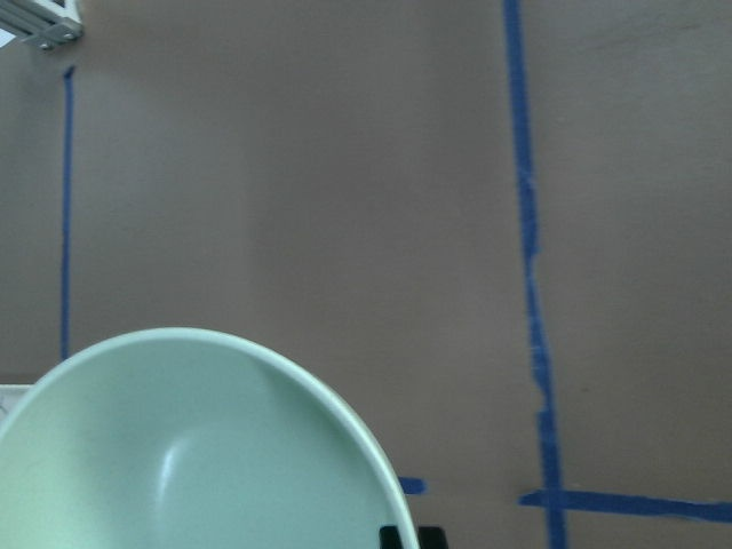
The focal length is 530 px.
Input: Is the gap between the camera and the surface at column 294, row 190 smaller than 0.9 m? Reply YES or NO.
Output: YES
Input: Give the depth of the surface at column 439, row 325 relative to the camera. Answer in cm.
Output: It's about 31.9 cm away.
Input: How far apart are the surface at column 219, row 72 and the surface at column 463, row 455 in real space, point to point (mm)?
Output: About 331 mm, straight-line.
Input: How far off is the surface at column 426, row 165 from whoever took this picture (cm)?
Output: 33.2 cm or so.
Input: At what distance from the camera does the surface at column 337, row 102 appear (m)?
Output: It's 0.364 m away.
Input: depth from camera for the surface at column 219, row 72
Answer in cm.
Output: Roughly 41.3 cm from the viewpoint.
